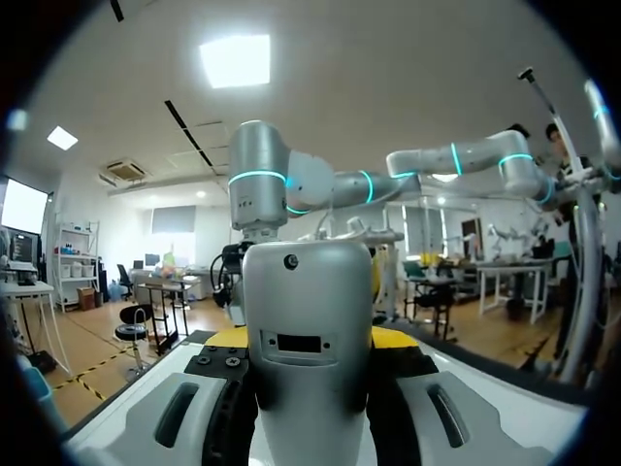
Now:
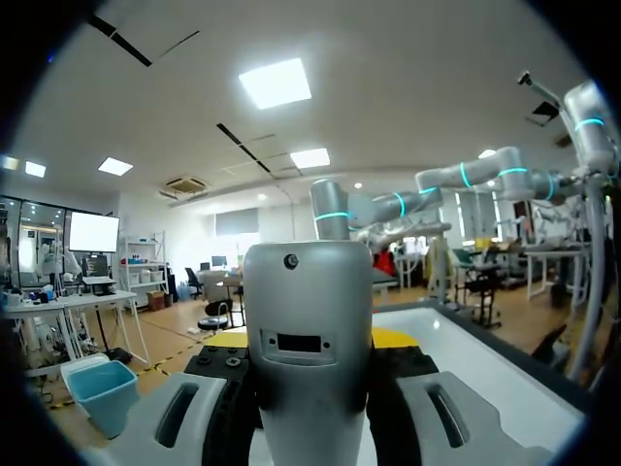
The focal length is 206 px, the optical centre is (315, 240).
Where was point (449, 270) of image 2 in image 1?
[397, 284]
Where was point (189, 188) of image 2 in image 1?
[129, 175]
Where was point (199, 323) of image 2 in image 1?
[117, 331]
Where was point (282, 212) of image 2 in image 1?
[220, 212]
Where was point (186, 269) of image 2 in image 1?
[118, 266]
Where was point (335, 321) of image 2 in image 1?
moved
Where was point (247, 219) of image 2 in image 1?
[184, 218]
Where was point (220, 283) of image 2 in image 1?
[143, 285]
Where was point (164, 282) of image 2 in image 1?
[95, 278]
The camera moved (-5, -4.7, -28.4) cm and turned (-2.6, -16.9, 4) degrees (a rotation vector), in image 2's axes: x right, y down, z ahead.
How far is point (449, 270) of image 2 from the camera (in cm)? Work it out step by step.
In image 1: (397, 284)
Lens distortion: too large to triangulate
Depth ≈ 213.9 cm
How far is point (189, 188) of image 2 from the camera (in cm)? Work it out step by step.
In image 1: (129, 175)
Lens distortion: too large to triangulate
Depth ≈ 377.9 cm
